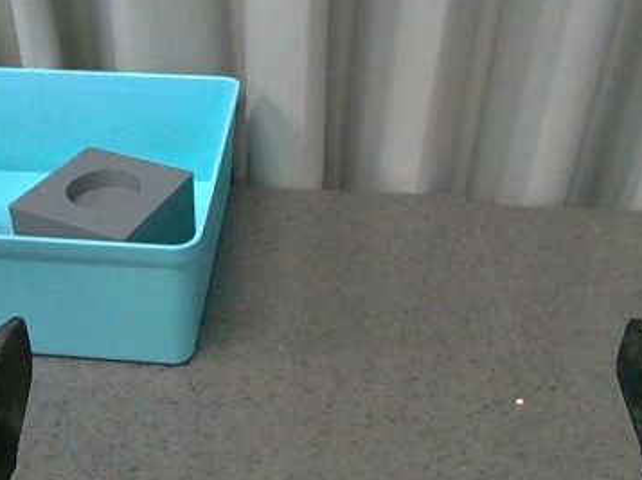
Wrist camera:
Prompt: how much to nudge the hand left or right for the blue box located at column 103, row 301
Reply in plain English.
Response: About 3.8 inches to the left.

Prompt: How far past the fingertips, in the pointing direction, is the blue box located at column 103, row 301? Reply in plain English.
Response: 10.0 inches from the fingertips.

